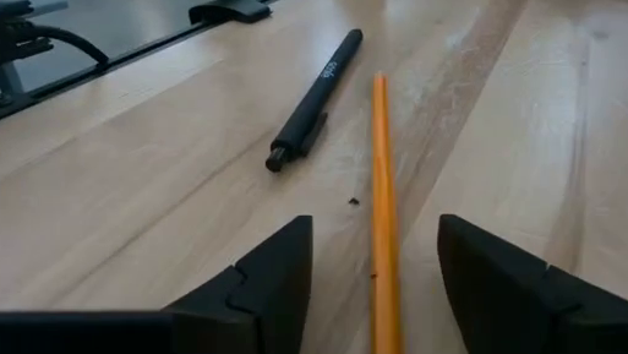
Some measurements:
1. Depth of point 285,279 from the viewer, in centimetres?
7.3 centimetres
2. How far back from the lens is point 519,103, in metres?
0.183 metres
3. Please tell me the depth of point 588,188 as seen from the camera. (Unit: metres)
0.137 metres
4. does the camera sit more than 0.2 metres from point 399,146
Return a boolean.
false
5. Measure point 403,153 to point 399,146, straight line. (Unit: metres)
0.005 metres
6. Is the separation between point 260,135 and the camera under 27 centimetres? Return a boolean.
true
